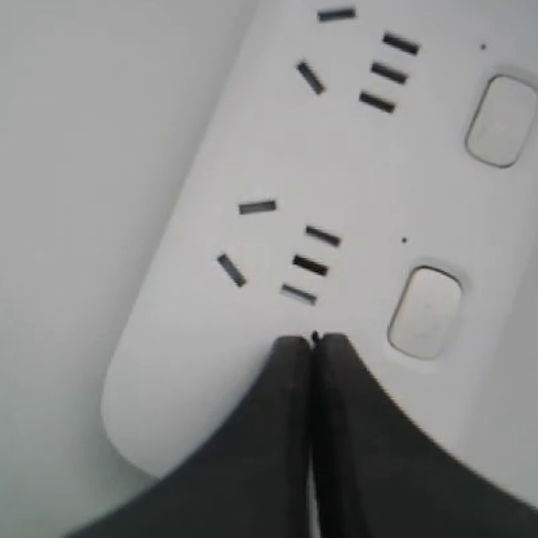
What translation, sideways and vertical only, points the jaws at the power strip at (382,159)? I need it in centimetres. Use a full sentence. Lining the jaws up with the power strip at (382,159) requires a translation of 1.5 cm right and 4.0 cm up.
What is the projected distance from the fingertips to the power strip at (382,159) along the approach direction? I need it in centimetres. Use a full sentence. The approach depth from the fingertips to the power strip at (382,159) is about 3.2 cm.
